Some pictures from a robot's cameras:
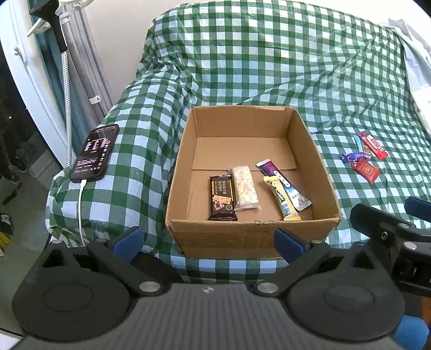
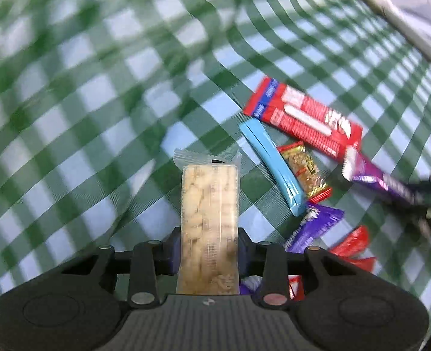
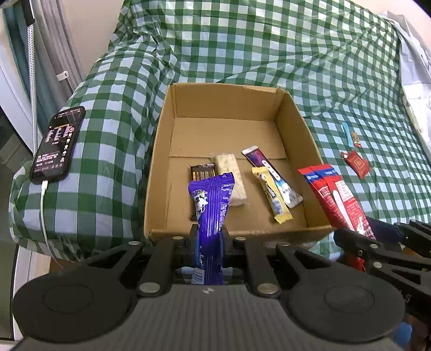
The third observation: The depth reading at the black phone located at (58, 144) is 24.1 cm.
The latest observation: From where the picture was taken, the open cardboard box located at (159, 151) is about 32.1 cm away.
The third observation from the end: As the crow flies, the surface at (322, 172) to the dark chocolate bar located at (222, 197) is 20.1 cm.
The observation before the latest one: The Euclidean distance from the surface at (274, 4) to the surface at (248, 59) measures 14.4 cm.
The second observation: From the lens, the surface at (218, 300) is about 6.0 cm away.
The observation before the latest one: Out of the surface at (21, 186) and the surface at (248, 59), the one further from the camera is the surface at (248, 59).
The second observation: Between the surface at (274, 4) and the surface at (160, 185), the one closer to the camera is the surface at (160, 185).
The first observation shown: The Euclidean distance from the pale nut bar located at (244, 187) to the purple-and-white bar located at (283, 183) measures 9.0 cm.
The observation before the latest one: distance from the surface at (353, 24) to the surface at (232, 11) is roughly 27.8 cm
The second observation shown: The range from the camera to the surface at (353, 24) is 30.1 cm.
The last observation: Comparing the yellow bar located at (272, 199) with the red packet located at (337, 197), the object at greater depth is the yellow bar.
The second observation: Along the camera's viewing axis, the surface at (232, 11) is 22.3 cm out.
